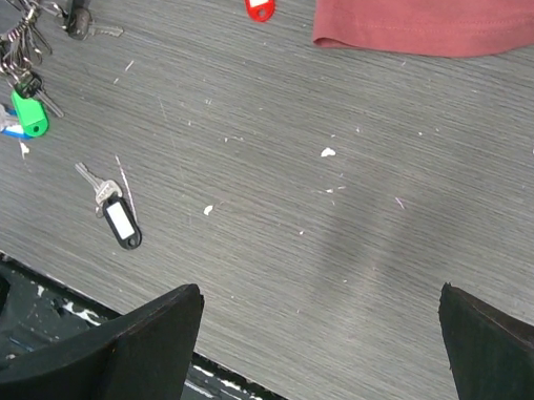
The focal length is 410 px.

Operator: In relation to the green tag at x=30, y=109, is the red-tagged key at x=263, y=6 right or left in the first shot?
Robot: Right
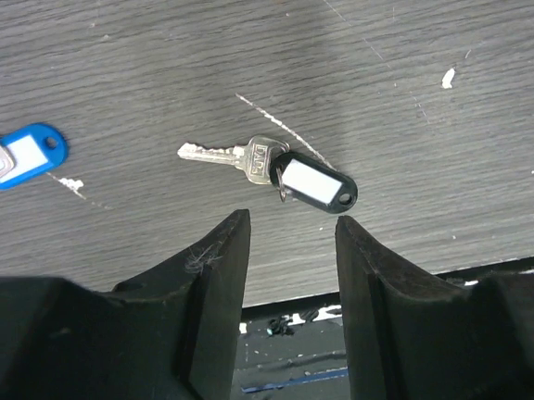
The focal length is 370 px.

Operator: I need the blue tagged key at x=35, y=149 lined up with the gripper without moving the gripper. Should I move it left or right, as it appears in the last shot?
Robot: Right
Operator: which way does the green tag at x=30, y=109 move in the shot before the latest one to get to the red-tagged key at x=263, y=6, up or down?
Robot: Up
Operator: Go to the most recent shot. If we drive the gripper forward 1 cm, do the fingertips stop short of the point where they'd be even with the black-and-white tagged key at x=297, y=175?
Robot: Yes
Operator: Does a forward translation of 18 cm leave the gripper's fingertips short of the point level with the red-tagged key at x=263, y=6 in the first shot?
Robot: Yes
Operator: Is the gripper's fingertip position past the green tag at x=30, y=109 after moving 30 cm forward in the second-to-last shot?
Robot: Yes
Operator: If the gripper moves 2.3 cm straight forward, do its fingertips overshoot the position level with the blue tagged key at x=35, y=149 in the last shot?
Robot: No
